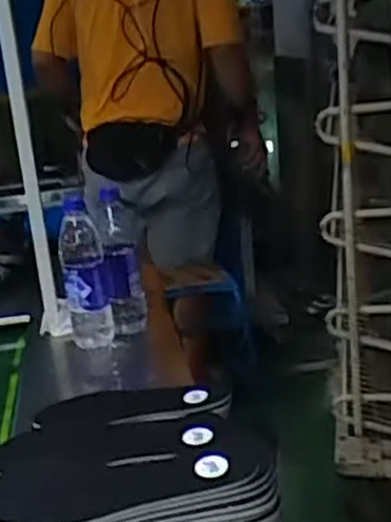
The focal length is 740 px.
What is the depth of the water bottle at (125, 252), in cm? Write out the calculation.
Edges: (112, 187), (136, 334)
Actual size ≈ 22.2 cm
Size in pixels = √((136 - 112)² + (334 - 187)²) = 149 px
Depth = focal length × actual size / size in pixels = 740 × 22.2 / 149 = 110.3 cm
